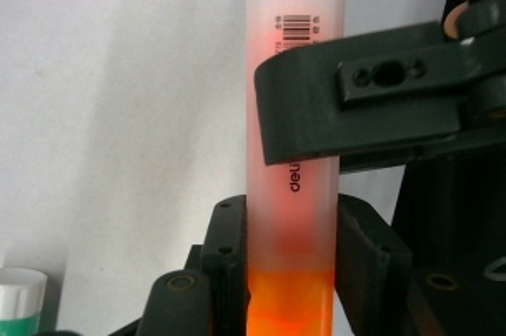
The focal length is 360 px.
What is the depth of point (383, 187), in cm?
19.7
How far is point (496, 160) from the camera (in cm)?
21.1
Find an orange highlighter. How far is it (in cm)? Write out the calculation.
Location: (292, 188)
Endpoints: (247, 199), (337, 199)
Apparent size = 337 - 247 = 90 px
Real size ~ 2.0 cm
Distance from the camera = focal length * real size / apparent size = 360 * 2.0 / 90 = 8.0 cm
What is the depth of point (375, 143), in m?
0.061
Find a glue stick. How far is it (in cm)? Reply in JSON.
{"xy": [9, 288], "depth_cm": 14.1}
